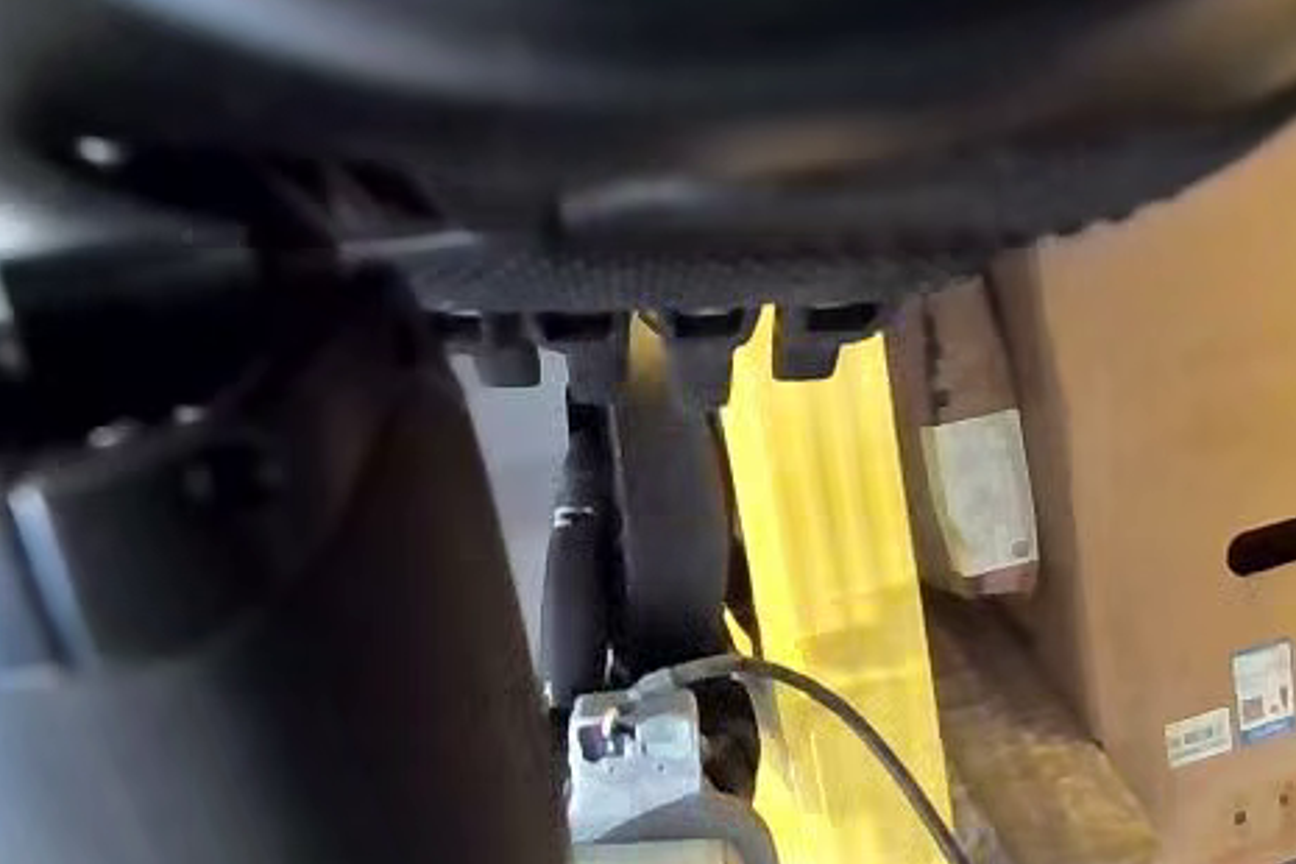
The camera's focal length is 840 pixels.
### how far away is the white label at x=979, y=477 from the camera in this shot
The white label at x=979, y=477 sits about 45.7 centimetres away.

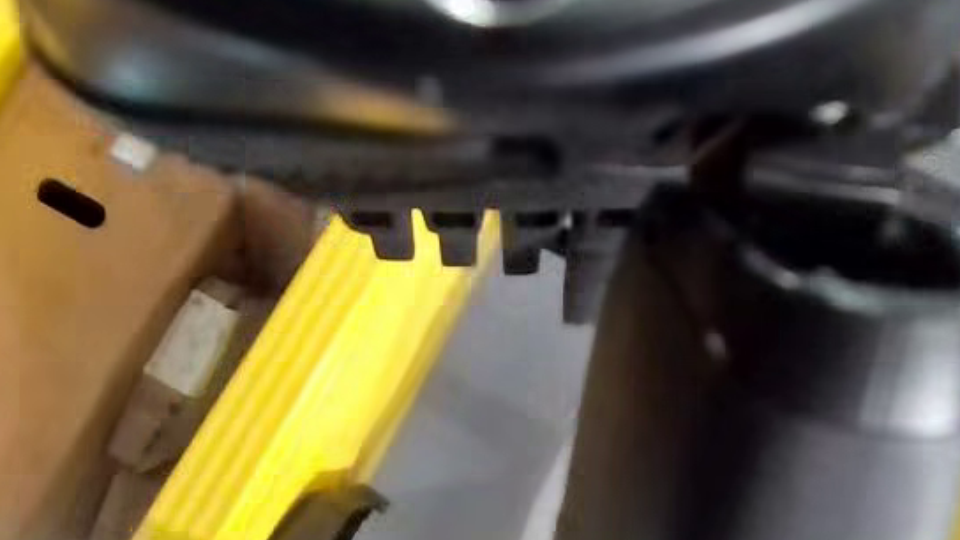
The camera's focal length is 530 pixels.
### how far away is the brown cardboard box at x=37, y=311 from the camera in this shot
The brown cardboard box at x=37, y=311 sits about 50.8 centimetres away.

